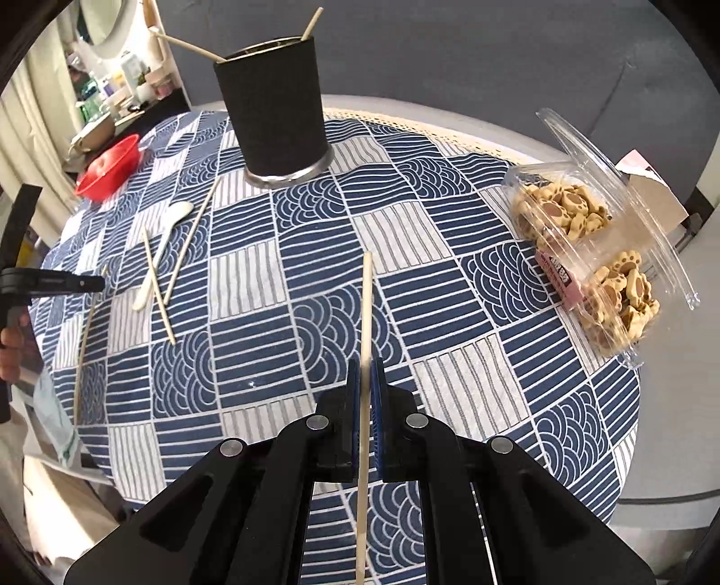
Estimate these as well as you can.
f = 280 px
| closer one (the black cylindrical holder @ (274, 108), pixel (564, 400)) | pixel (564, 400) |
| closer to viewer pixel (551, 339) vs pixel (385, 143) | pixel (551, 339) |
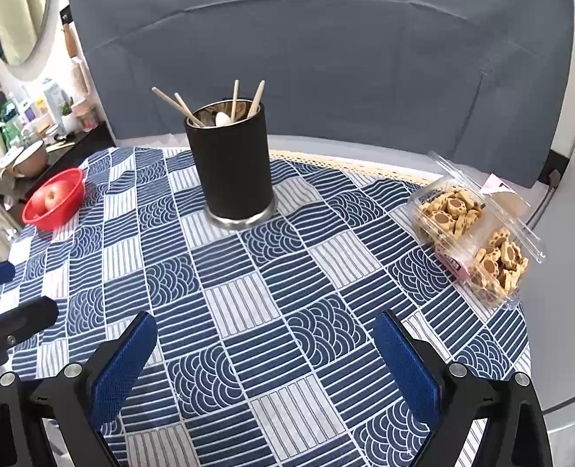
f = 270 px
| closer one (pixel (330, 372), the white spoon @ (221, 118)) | pixel (330, 372) |
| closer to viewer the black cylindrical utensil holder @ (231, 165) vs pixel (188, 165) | black cylindrical utensil holder @ (231, 165) |
